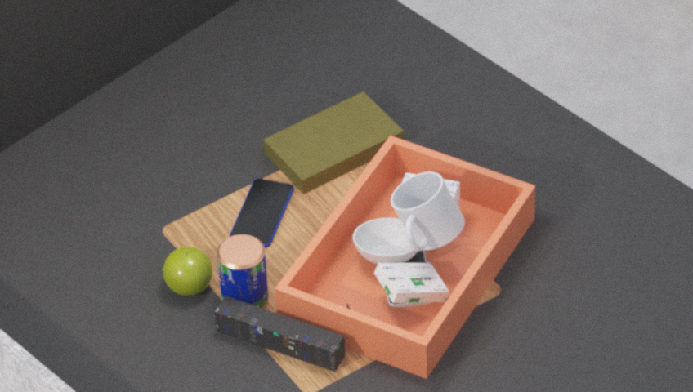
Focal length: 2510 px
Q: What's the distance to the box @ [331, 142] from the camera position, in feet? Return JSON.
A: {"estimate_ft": 13.5}
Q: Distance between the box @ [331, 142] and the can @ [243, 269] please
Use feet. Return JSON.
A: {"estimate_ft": 1.3}
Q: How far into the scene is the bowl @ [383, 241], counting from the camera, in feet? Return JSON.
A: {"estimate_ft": 13.1}
